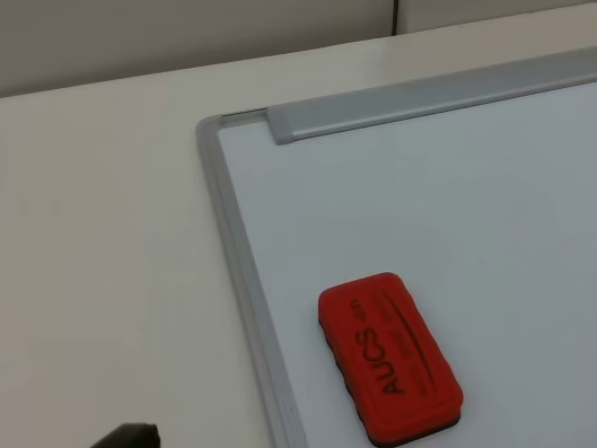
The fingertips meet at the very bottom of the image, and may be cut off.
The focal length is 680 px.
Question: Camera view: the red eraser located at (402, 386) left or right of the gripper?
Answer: right

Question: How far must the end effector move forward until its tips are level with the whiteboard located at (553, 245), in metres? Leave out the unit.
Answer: 0.355

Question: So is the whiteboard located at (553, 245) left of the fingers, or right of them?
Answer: right

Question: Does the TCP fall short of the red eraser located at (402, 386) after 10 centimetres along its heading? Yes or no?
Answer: yes

